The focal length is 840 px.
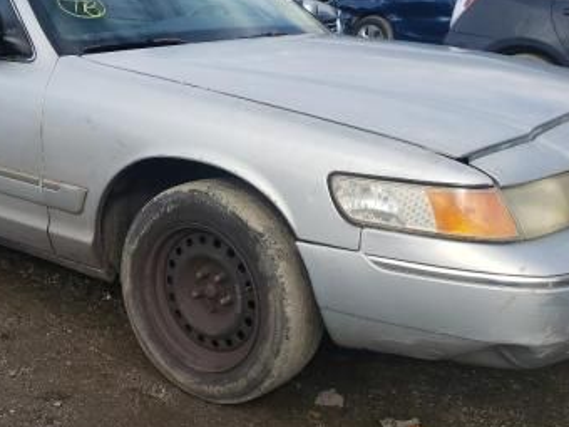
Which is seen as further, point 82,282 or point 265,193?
point 82,282

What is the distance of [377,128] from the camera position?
237 centimetres

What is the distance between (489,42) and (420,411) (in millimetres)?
3802

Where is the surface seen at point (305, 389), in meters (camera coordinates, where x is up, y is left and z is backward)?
(-0.60, -0.07, -2.89)

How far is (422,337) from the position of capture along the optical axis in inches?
92.1

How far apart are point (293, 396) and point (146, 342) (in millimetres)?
529

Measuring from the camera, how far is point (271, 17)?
12.2 feet

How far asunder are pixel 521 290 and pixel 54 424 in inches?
57.5

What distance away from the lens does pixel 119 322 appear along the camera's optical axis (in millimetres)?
3345

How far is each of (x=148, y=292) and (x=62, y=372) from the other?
0.45 meters

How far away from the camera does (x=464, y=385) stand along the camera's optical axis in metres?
2.98

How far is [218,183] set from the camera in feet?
8.49

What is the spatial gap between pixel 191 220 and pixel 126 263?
349 millimetres

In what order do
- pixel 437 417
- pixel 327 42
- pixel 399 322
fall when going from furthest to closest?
1. pixel 327 42
2. pixel 437 417
3. pixel 399 322

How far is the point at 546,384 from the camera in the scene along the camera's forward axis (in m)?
3.01

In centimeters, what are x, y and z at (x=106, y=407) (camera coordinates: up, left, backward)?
(-64, 58, -271)

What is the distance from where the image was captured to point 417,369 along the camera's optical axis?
308 cm

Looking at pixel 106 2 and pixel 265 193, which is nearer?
pixel 265 193

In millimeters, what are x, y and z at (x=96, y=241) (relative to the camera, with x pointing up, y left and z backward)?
(-102, 666, -2913)

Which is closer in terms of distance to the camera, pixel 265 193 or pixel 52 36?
pixel 265 193

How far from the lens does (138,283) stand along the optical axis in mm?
2809

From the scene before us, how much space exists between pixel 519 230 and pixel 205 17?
1.72 metres

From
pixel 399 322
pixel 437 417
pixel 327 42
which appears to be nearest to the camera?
pixel 399 322
